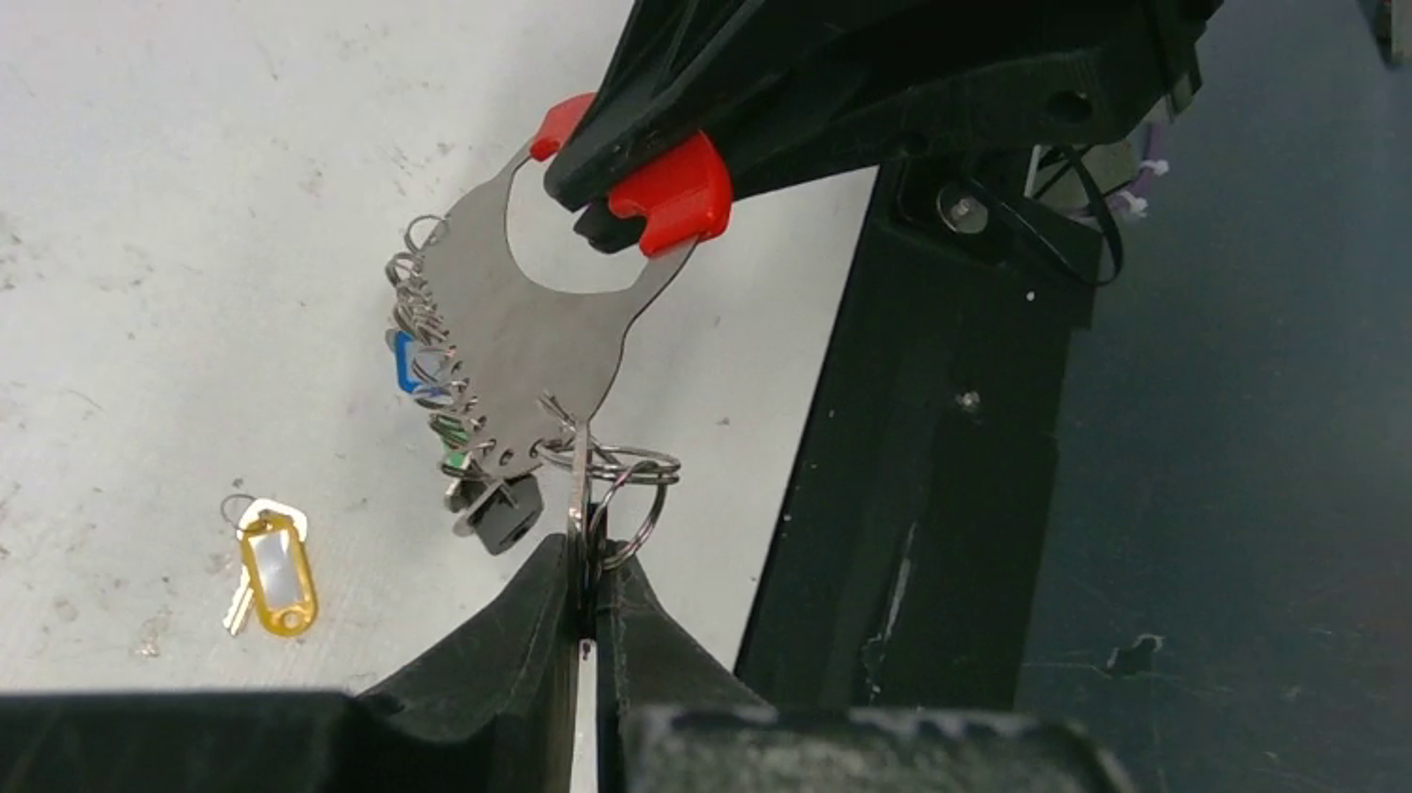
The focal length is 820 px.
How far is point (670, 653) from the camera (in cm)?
9.0
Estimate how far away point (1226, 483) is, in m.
0.436
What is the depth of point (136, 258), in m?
0.341
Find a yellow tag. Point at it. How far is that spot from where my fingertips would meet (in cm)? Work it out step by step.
Where the fingertips would meet: at (591, 553), depth ≈ 14.9 cm
Yellow tag: at (273, 545), depth ≈ 32.4 cm
Forward = object depth - fingertip depth = 32.4 - 14.9 = 17.5 cm
Right of the fingertips ≈ -13.3 cm
Down from the fingertips ≈ 1.7 cm
Total distance = √(forward² + right² + down²) = √(17.5² + (-13.3)² + 1.7²) = 22.0 cm
